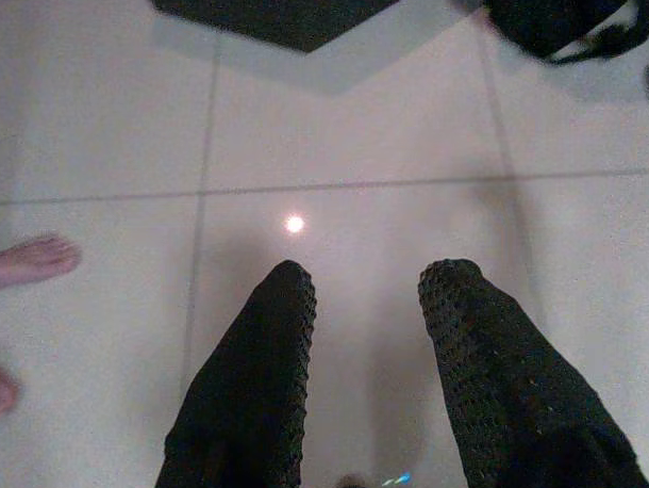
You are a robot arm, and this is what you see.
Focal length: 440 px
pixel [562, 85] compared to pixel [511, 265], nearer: pixel [511, 265]
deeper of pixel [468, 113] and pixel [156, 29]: pixel [156, 29]
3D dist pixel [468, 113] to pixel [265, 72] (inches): 15.9
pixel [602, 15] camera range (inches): 30.2
